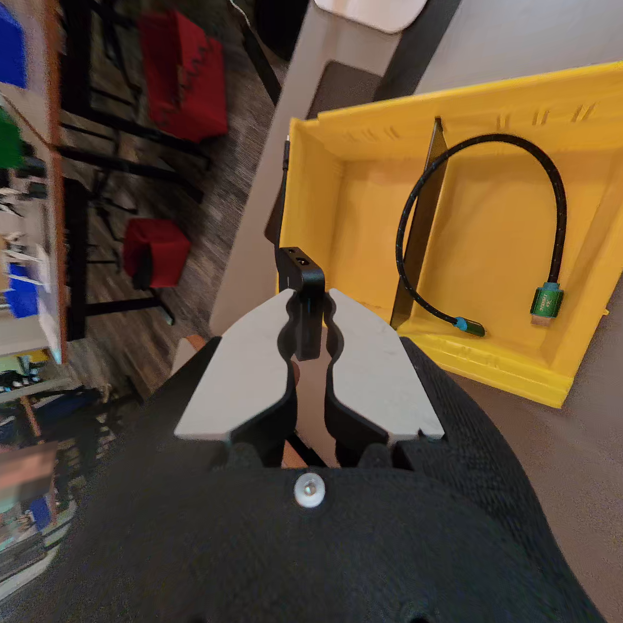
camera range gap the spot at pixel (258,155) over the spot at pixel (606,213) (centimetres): 113.6
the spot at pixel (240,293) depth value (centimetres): 52.4
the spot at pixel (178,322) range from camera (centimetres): 211.2
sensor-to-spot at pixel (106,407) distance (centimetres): 270.1
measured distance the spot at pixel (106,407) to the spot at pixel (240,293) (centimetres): 311.8
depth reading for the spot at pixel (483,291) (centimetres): 28.7
